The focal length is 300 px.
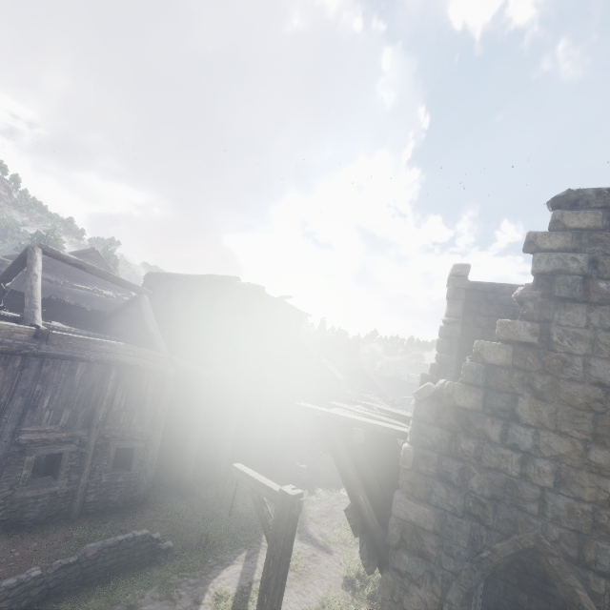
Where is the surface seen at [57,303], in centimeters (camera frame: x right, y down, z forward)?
(-1280, -7, 1578)

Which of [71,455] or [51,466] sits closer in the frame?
[71,455]

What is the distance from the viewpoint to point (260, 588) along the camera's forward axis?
182 inches

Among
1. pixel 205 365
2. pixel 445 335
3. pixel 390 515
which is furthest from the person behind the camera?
pixel 205 365

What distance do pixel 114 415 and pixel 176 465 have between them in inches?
270

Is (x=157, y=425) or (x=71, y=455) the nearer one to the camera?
(x=71, y=455)

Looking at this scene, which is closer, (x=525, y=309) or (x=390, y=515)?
(x=525, y=309)

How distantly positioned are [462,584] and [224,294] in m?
14.6

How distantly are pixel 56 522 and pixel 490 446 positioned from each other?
13090mm

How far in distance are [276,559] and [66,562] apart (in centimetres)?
681

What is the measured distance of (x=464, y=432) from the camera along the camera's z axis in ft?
16.9

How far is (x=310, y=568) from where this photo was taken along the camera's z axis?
1098 centimetres

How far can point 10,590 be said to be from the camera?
6652 mm

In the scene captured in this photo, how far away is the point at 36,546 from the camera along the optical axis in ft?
28.6

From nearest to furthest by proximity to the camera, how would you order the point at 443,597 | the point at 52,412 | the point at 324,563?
1. the point at 443,597
2. the point at 52,412
3. the point at 324,563

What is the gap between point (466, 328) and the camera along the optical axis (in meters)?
10.5

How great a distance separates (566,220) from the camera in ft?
17.0

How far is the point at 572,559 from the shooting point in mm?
4234

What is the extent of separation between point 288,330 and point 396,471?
16.5 meters

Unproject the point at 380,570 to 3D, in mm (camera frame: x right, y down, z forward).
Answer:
(1383, 4845, 5566)

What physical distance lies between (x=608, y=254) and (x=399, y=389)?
70.7 m

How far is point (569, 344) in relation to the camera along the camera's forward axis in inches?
190

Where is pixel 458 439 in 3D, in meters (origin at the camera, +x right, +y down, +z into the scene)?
(2.61, 2.28, 5.16)
